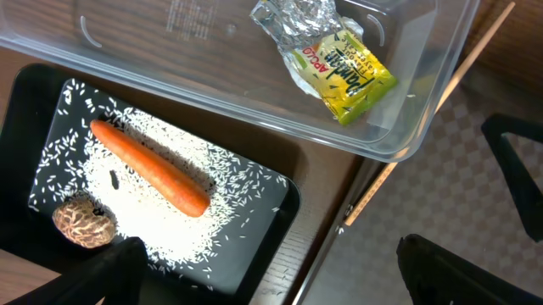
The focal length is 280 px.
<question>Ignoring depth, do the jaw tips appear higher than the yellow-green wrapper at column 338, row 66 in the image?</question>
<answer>No.</answer>
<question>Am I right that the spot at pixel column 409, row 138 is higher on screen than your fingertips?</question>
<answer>Yes.</answer>
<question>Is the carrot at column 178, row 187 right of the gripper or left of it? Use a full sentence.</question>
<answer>From the hand's current position, the carrot at column 178, row 187 is to the left.</answer>
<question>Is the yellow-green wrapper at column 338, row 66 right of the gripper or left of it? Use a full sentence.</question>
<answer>From the hand's current position, the yellow-green wrapper at column 338, row 66 is to the right.</answer>
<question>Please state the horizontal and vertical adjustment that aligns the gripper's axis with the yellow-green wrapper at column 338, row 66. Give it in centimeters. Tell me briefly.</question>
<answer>Shift 5 cm right and 4 cm up.</answer>
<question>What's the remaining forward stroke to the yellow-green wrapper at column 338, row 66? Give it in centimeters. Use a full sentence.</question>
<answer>For the fingertips to be even with the yellow-green wrapper at column 338, row 66, the arm must advance 17 cm.</answer>
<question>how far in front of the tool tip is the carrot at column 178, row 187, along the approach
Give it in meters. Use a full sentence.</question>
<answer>Looking down the gripper's axis, the fingertips are behind the carrot at column 178, row 187 by 0.15 m.</answer>
